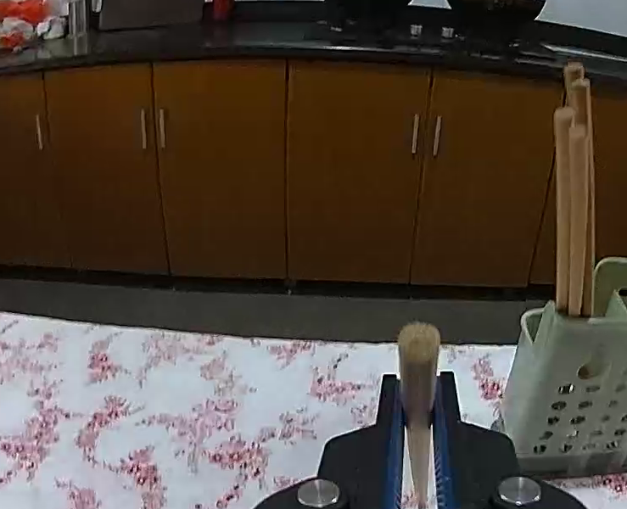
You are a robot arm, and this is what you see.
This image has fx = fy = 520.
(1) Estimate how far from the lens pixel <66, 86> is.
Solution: It's about 134.1 cm away.
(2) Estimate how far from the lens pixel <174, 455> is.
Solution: It's about 33.1 cm away.
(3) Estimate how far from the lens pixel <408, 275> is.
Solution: It's about 155.7 cm away.
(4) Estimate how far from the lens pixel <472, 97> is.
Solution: It's about 127.9 cm away.
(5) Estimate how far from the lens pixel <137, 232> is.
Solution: It's about 155.6 cm away.
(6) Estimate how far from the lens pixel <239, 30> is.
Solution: It's about 150.9 cm away.
